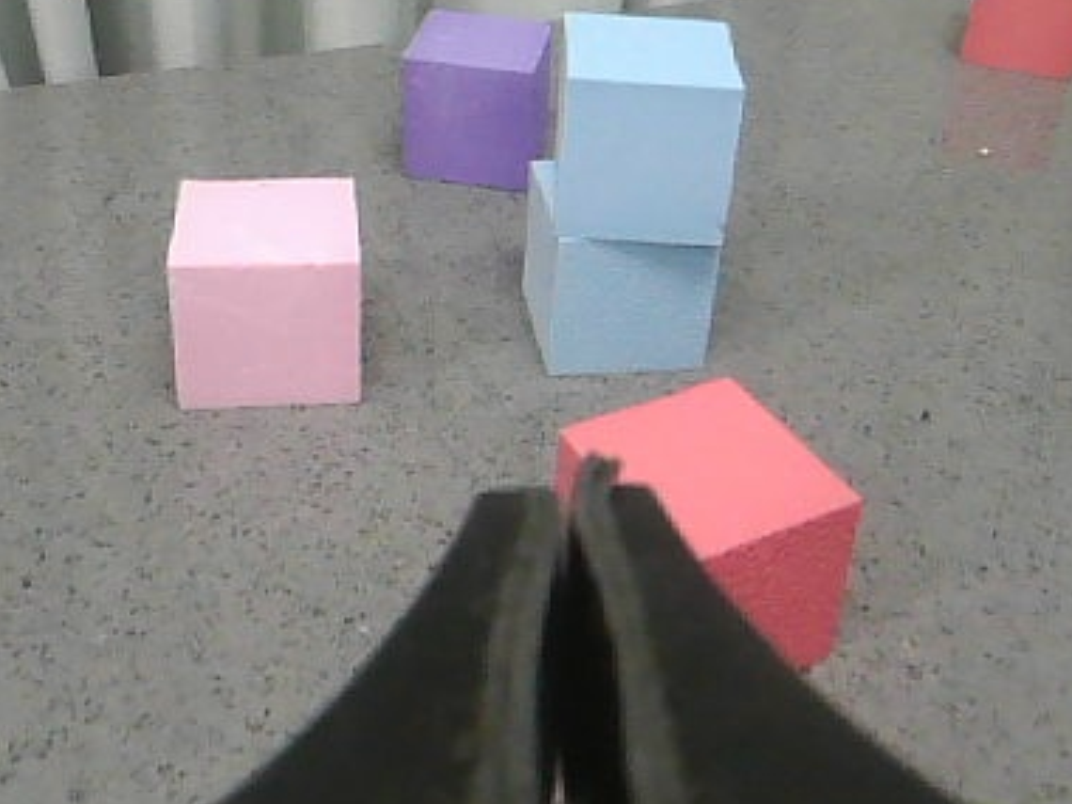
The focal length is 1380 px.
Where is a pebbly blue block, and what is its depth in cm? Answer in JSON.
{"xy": [655, 91], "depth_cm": 44.9}
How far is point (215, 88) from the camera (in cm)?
70.2
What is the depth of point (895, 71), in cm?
76.8
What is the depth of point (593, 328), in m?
0.50
